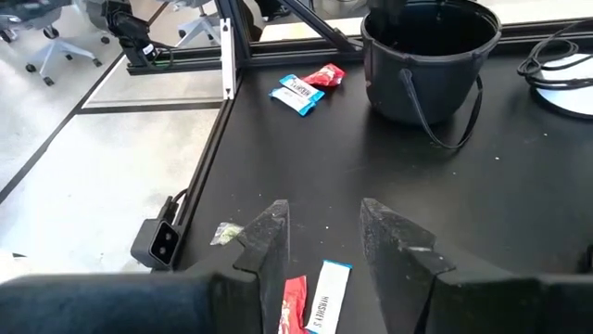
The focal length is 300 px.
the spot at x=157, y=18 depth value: 110.3 inches
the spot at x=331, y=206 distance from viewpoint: 15.4 inches
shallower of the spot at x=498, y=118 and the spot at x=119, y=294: the spot at x=119, y=294
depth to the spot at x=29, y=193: 60.8 inches
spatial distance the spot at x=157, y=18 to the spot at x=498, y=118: 123.5 inches
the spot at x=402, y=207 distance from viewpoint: 14.9 inches
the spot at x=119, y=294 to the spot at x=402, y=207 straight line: 14.9 inches
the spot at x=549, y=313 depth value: 1.5 inches
